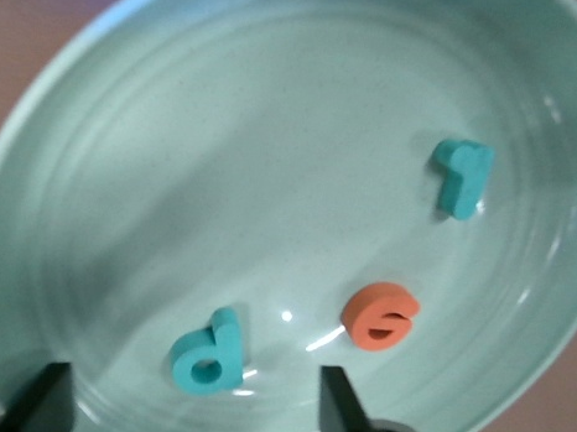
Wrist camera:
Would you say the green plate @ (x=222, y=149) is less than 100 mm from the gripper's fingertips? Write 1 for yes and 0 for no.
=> 1
